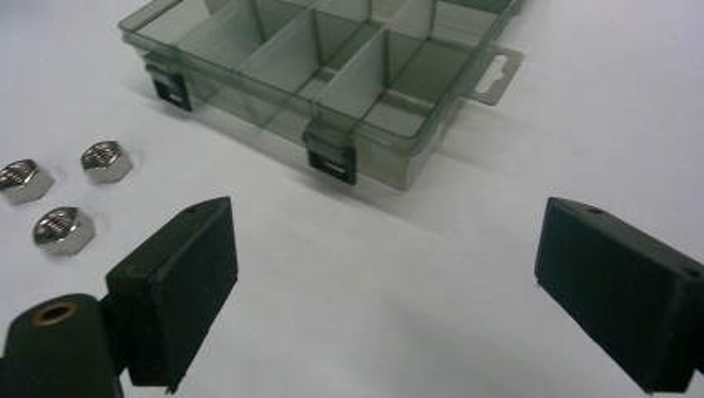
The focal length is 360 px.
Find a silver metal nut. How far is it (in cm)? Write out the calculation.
Pixel: (107, 161)
Endpoints: (90, 148), (121, 178)
Span in pixels = sqrt((121 - 90)^2 + (178 - 148)^2) = 43 px
Physical span ≈ 2.3 cm
Depth = focal length * physical span / span in pixels = 360 * 2.3 / 43 = 19.3 cm
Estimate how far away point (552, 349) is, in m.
0.14
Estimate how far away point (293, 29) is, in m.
0.20
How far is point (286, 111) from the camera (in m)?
0.18
